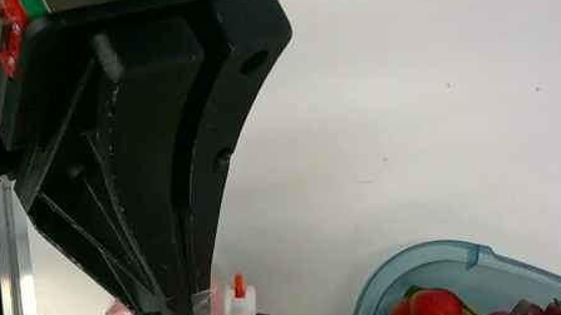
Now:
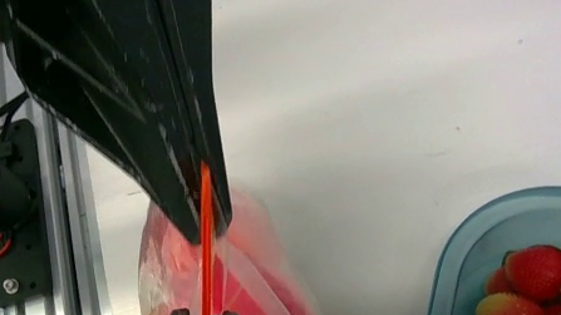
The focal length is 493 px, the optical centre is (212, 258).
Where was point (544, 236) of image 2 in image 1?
[444, 279]
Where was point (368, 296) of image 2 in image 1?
[288, 309]
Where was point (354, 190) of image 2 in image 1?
[287, 205]
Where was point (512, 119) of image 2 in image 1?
[432, 159]
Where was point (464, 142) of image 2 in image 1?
[389, 174]
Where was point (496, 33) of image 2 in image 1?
[430, 72]
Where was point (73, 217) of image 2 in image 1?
out of view
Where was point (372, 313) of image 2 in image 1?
out of view
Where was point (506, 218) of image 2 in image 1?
[419, 264]
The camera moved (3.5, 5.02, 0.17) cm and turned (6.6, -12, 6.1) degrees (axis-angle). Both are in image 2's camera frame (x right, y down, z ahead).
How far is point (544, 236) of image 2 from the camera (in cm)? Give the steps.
Match in image 1: (444, 279)
Lens distortion: small
Without the rotation = (444, 279) rotated by (-6.6, 12, -6.1) degrees = (594, 309)
Disparity in y = 309 - 236 = 73 px
Pixels from centre = 309 - 258 = 51 px
Depth = (focal length * move down - pixels from centre * move ahead) / disparity = (493 * 5.02 - 51 * 0.17) / 73 = (2474.86 - 8.67) / 73 = 2466.19 / 73 = 33.8 cm
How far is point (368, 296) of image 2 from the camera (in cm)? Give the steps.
Match in image 1: (288, 309)
Lens distortion: small
Without the rotation = (288, 309) rotated by (-6.6, 12, -6.1) degrees = (410, 357)
Disparity in y = 357 - 296 = 61 px
Pixels from centre = 357 - 258 = 99 px
Depth = (focal length * move down - pixels from centre * move ahead) / disparity = (493 * 5.02 - 99 * 0.17) / 61 = (2474.86 - 16.83) / 61 = 2458.03 / 61 = 40.3 cm
